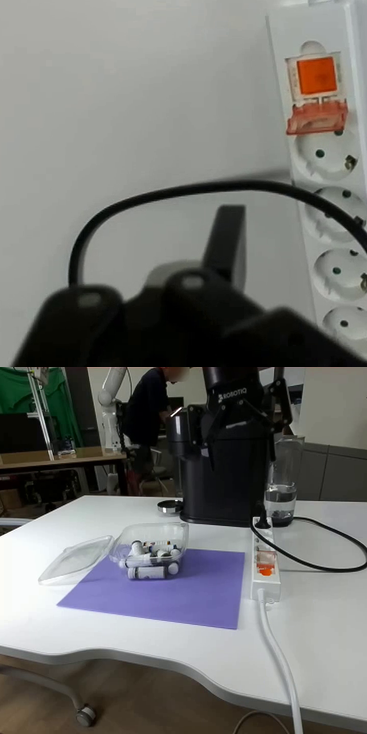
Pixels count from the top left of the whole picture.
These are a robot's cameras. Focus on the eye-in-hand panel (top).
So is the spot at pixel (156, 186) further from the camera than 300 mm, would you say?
yes
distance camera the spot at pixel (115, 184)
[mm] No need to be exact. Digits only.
450
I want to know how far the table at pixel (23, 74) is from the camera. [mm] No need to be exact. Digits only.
443
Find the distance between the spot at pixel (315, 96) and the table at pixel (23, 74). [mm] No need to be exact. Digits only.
218
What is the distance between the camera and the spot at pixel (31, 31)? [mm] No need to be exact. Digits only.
428
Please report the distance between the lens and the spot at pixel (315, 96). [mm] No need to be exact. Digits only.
339
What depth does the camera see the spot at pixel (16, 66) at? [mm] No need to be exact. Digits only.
442
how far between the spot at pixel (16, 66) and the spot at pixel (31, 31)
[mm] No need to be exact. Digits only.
30
